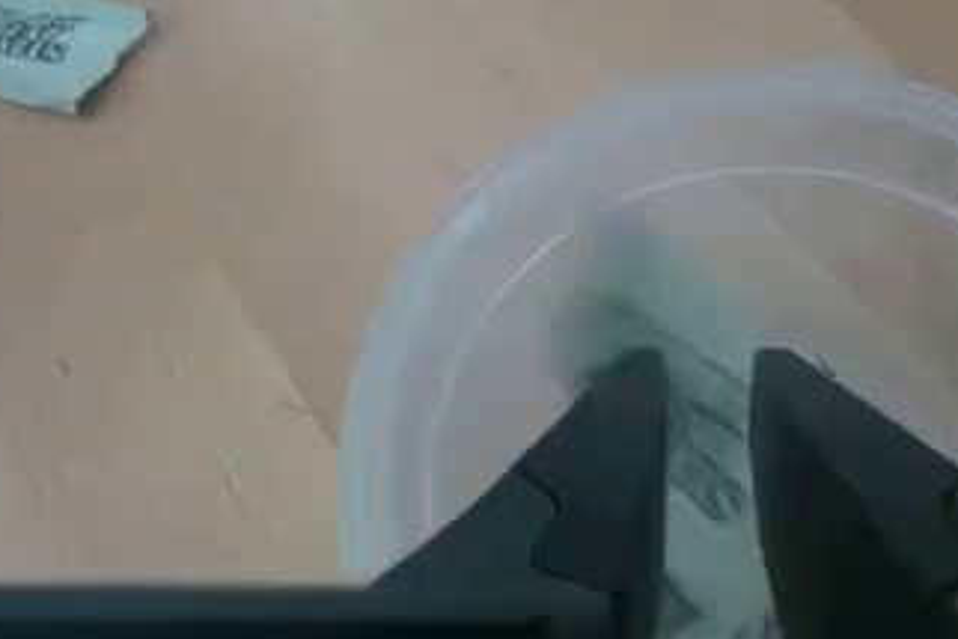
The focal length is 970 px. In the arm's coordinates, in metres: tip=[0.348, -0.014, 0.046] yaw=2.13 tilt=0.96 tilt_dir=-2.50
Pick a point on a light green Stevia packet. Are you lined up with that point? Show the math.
Light green Stevia packet: pixel (10, 40)
Spot straight below the gripper: (722, 501)
Gap right in the picture ~ -0.164 m
Gap up in the picture ~ 0.123 m
Picture right, in the arm's axes = (cos(yaw), sin(yaw)) = (cos(2.13), sin(2.13)) = (-0.531, 0.848)
Picture up, in the arm's axes = (-sin(yaw), cos(yaw)) = (-0.848, -0.531)
Move = gap right * picture right + gap up * picture up = -0.164 * (-0.531, 0.848) + 0.123 * (-0.848, -0.531) = (-0.017, -0.204) m
New position = tip + move = (0.348, -0.014) + (-0.017, -0.204) = (0.331, -0.218) m
Distance to move = sqrt((-0.017)**2 + (-0.204)**2) = 0.205 m
Lined up (within 0.02 m)? 0.205 >= 0.02, so no
